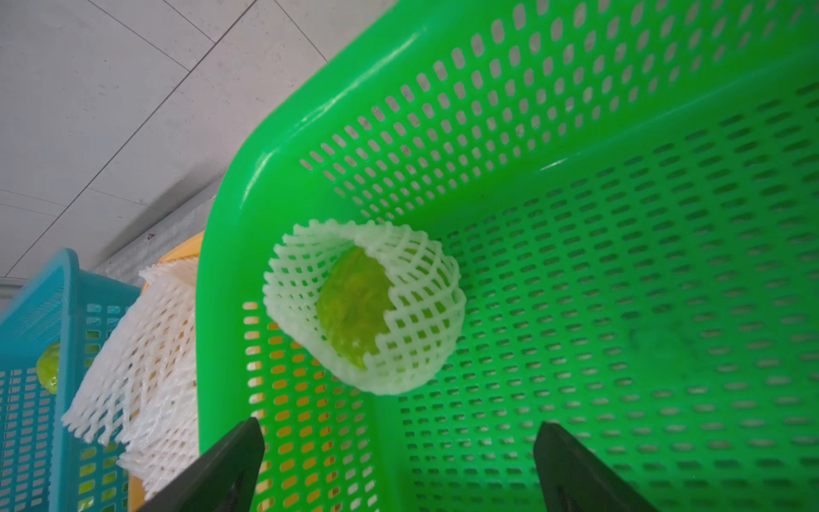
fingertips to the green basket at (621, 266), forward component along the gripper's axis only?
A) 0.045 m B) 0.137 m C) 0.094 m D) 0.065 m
D)
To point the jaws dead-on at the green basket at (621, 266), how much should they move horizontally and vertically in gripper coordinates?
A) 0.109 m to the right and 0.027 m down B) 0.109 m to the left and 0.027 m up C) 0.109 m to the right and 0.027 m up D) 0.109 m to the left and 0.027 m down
C)
